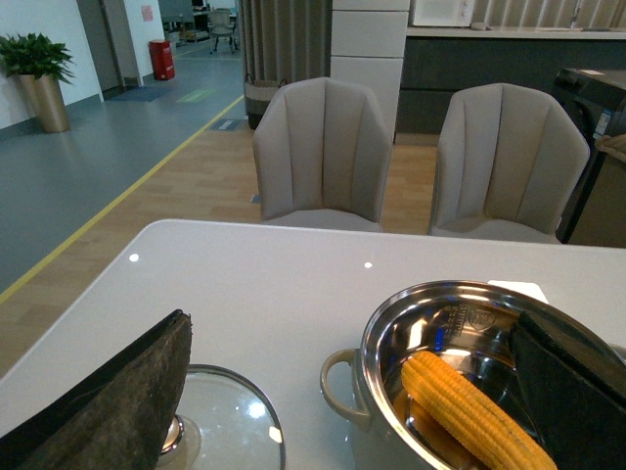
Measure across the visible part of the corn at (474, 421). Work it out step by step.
Physical size ~ 4.8 cm
Opposite edges: (458, 439), (492, 402)
Apparent size = sqrt((492 - 458)**2 + (439 - 402)**2) = 50 px
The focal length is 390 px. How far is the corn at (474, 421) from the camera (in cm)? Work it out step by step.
Depth = focal length * physical size / apparent size = 390 * 4.8 / 50 = 37.4 cm
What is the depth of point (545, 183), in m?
1.312
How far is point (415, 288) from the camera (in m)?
0.426
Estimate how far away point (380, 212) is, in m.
1.438
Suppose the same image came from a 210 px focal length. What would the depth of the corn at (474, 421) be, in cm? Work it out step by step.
Depth = focal length * physical size / apparent size = 210 * 4.8 / 50 = 20.2 cm
